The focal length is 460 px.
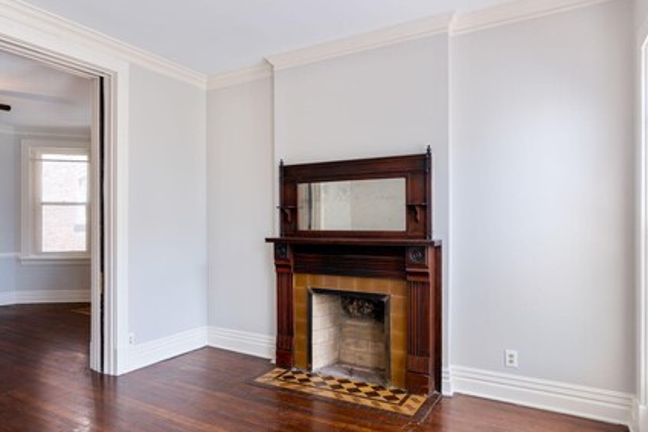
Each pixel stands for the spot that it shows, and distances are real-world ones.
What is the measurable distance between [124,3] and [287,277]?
2.40 m

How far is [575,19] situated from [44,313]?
21.1 ft

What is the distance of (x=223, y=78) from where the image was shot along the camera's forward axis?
4417 millimetres

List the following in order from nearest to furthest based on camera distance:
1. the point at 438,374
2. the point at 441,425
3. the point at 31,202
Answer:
the point at 441,425
the point at 438,374
the point at 31,202

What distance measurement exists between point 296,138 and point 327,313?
1.53 metres

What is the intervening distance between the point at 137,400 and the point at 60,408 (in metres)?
0.50

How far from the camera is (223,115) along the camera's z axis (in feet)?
14.6

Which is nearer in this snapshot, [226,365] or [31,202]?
[226,365]

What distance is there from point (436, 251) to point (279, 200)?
1.37 metres

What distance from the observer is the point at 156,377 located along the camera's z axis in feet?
11.6

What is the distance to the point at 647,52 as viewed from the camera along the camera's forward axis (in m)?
2.71

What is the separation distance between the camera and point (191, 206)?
4.35 m

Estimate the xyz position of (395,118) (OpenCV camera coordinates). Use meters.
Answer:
(0.53, -0.74, 3.61)

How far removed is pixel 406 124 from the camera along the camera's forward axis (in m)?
3.58

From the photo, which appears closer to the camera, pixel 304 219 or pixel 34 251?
pixel 304 219

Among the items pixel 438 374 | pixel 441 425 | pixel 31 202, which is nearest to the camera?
pixel 441 425

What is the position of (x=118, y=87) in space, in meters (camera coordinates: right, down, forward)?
(-1.68, -1.05, 3.56)

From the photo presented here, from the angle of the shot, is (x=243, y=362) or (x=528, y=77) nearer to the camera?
(x=528, y=77)

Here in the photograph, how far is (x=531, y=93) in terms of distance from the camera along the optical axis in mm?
3248

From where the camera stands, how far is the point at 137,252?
12.3ft

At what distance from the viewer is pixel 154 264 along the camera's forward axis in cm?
392

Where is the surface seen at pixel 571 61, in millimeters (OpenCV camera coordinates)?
(1543, -979, 3153)

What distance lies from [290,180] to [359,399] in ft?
5.91
